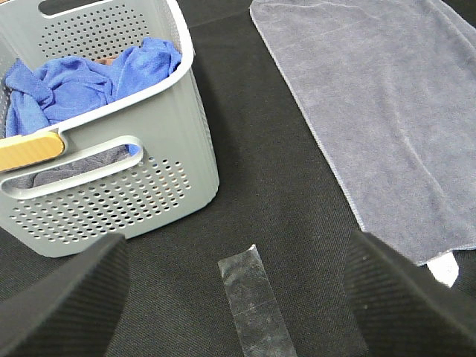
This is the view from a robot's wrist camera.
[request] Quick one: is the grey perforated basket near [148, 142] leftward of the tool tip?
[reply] Yes
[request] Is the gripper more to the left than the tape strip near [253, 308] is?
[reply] Yes
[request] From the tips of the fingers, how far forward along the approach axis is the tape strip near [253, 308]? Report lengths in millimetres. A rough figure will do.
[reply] ~183 mm
